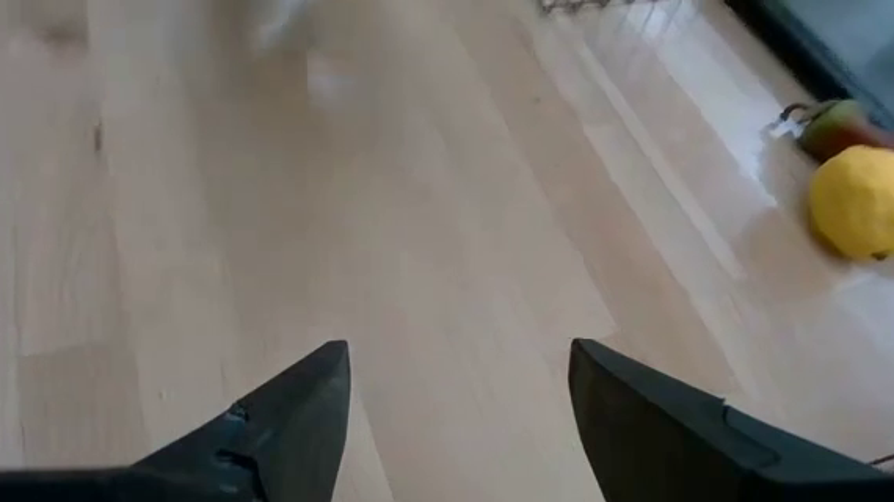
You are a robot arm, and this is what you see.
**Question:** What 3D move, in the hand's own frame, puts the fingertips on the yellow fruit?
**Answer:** From the current fingertip position, the yellow fruit is reached by moving 240 mm to the right, 4 mm up and 186 mm forward.

